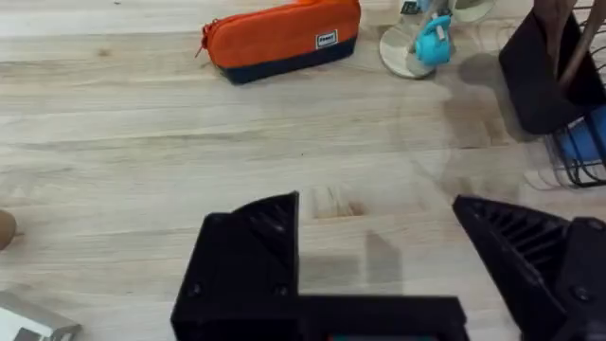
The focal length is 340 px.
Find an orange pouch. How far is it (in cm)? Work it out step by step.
Pixel: (280, 39)
Opposite edges: (211, 56), (359, 19)
Size in pixels = √((359 − 211)² + (56 − 19)²) = 153 px
Real size ≈ 22.8 cm
Depth = focal length × real size / size in pixels = 340 × 22.8 / 153 = 50.7 cm
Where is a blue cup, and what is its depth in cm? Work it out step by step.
Pixel: (432, 47)
Opposite edges: (433, 19), (433, 65)
Size in pixels = 65 − 19 = 46 px
Real size ≈ 6.3 cm
Depth = focal length × real size / size in pixels = 340 × 6.3 / 46 = 46.6 cm
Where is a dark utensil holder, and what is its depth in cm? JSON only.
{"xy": [550, 109], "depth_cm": 44.7}
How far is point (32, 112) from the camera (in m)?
0.517
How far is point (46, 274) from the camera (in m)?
0.451
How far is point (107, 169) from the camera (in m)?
0.495
